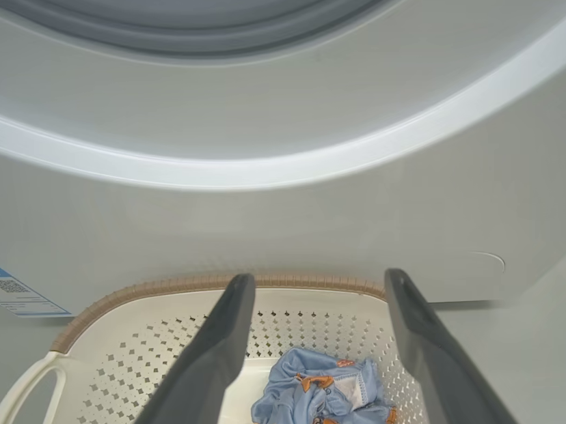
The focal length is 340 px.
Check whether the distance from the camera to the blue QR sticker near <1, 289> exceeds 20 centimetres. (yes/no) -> Yes.
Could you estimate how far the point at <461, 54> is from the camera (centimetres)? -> Its depth is about 17.9 centimetres.
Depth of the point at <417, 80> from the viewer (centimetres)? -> The point at <417, 80> sits about 19.1 centimetres away.
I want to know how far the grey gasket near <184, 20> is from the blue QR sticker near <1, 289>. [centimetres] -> Around 36.8 centimetres, point to point.
